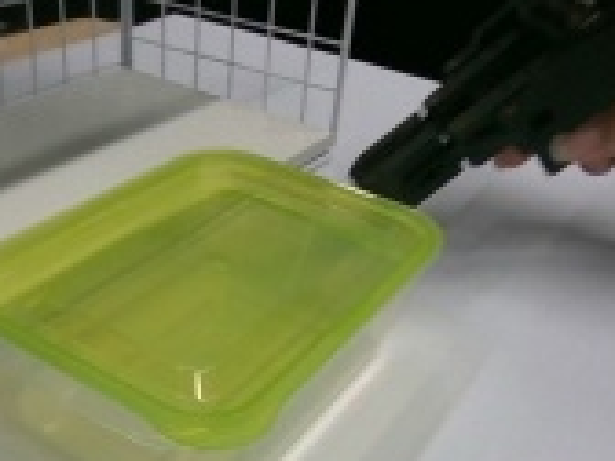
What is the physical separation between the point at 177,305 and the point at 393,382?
0.280 ft

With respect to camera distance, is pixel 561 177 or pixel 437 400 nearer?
pixel 437 400

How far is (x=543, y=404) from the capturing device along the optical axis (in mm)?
293

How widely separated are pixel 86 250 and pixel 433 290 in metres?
0.15

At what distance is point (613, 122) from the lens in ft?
1.10

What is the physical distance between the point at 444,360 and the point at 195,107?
23.5 cm

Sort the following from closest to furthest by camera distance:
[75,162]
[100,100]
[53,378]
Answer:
[53,378], [75,162], [100,100]

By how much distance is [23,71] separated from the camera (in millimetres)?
506

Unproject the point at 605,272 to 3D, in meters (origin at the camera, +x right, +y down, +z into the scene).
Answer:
(0.139, 0.021, 0.386)

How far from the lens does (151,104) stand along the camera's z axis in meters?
0.47

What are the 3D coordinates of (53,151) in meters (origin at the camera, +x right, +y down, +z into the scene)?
(-0.128, -0.039, 0.394)

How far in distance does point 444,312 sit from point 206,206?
109 mm

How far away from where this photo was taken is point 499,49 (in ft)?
1.14

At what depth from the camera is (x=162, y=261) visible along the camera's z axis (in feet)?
1.03

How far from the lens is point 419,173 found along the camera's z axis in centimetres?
34.3

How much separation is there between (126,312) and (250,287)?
5.0cm

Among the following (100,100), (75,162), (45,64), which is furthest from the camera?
(45,64)

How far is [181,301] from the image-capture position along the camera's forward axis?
299 millimetres

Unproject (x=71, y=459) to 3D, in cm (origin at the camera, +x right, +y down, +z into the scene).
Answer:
(-7.3, 7.1, 23.6)

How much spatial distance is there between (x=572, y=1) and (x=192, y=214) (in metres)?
0.16

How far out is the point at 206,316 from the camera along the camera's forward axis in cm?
29.6

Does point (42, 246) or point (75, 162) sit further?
point (75, 162)

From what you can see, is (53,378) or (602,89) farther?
(602,89)
